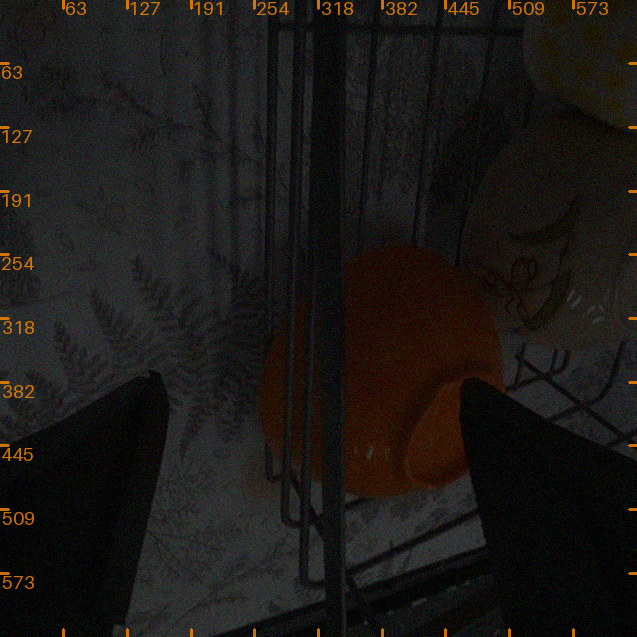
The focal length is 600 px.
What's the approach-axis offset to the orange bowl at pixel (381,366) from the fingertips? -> Approximately 4.2 cm.
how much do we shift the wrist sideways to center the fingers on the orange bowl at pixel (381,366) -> Right 2.5 cm.
